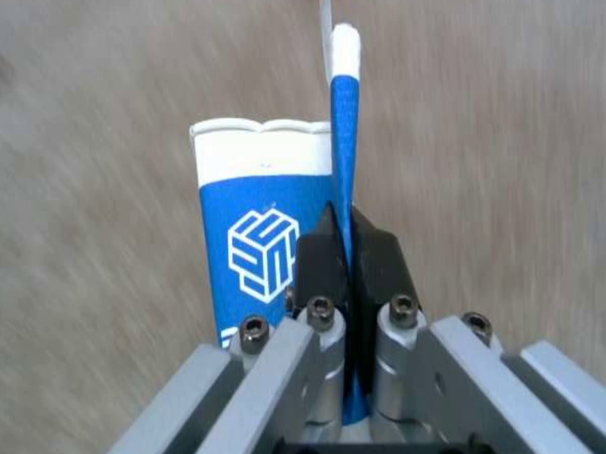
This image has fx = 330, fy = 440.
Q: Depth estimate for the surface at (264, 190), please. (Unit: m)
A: Around 0.162 meters.
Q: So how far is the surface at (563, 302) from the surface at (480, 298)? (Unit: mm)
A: roughly 51 millimeters
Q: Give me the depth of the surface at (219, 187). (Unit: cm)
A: 16.3 centimeters from the camera.
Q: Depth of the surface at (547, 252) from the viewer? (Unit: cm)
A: Depth: 22.9 centimeters.
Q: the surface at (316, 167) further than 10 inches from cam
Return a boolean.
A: false
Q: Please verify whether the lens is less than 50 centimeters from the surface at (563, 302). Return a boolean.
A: true
